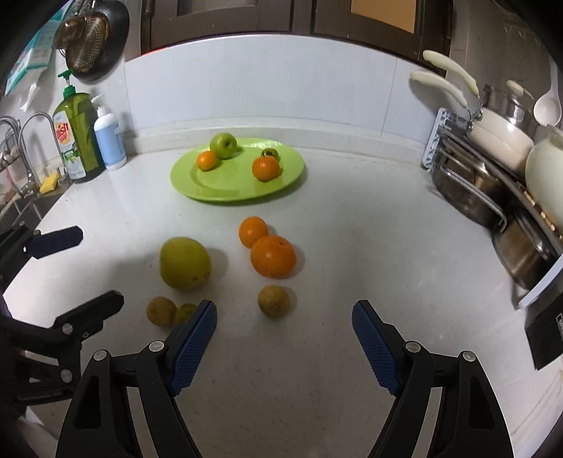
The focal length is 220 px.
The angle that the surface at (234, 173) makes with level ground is 1°.
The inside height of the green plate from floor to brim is 16 mm.
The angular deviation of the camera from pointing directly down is 47°.
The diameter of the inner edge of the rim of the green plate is 199 mm.
